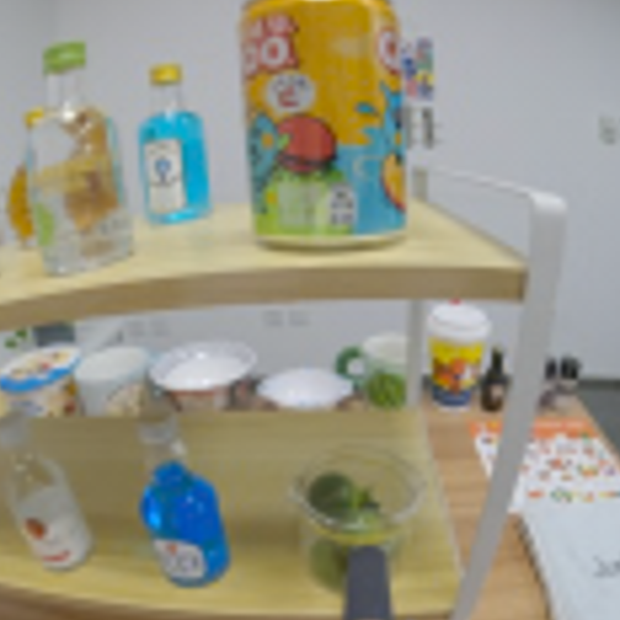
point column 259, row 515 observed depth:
10.4 in
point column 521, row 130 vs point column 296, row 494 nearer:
Point column 296, row 494
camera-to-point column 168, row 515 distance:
7.7 in
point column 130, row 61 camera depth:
67.7 in
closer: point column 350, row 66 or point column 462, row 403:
Point column 350, row 66
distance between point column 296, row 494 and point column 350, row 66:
7.0 in
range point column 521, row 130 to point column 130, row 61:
65.9 in
